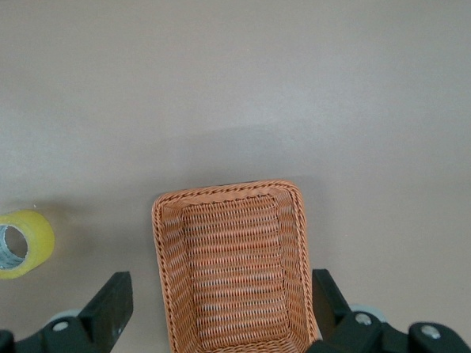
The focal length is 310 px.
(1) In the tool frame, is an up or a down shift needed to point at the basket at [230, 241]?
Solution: down
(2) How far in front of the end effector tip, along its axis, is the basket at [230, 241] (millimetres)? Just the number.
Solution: 377
